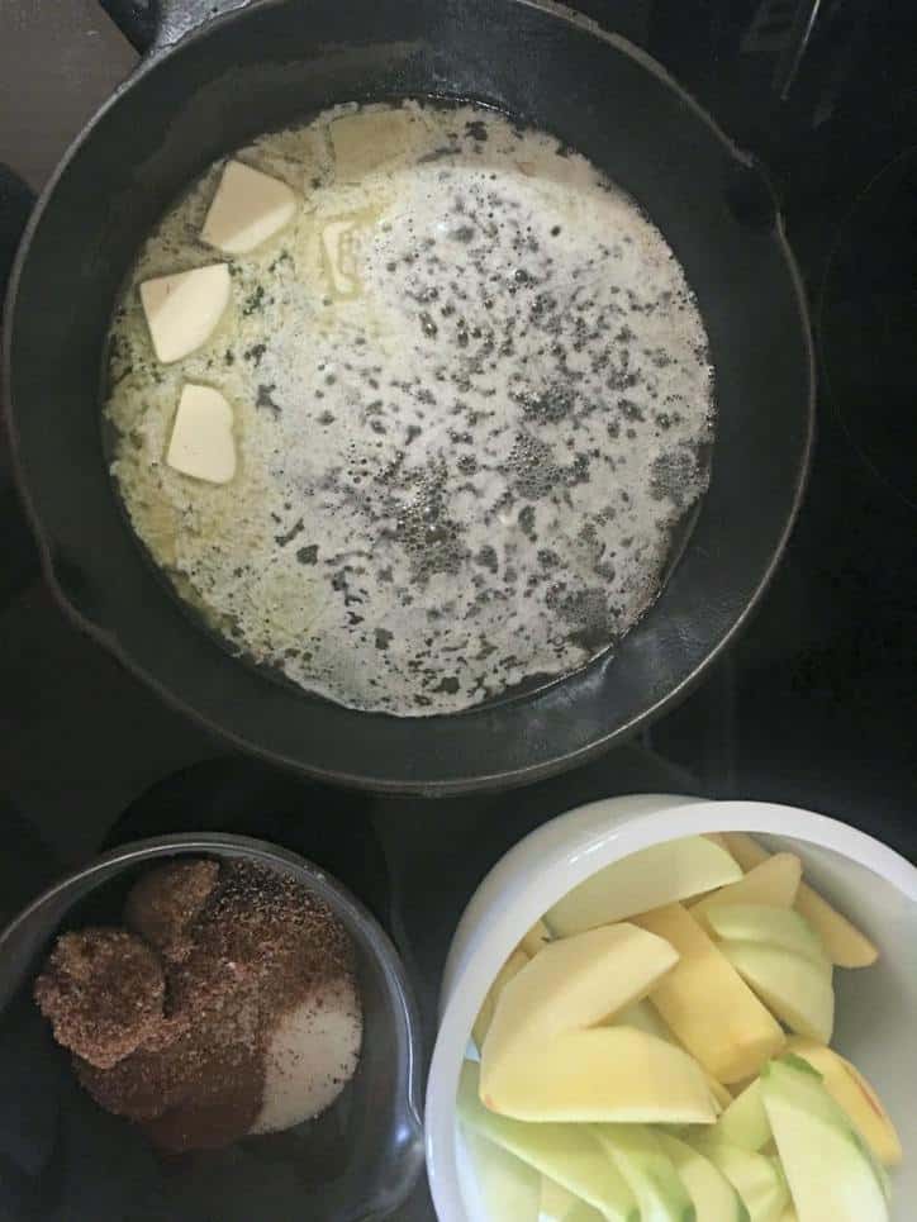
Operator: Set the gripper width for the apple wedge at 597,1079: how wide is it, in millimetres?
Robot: 30 millimetres
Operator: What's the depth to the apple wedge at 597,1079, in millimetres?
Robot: 594 millimetres
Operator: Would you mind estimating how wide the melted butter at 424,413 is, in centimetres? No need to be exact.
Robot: 21 centimetres
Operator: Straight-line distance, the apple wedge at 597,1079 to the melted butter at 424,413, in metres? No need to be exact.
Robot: 0.23 metres
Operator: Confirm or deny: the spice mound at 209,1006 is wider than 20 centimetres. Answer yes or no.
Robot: no
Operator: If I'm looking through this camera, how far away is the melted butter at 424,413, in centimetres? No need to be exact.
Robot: 65 centimetres
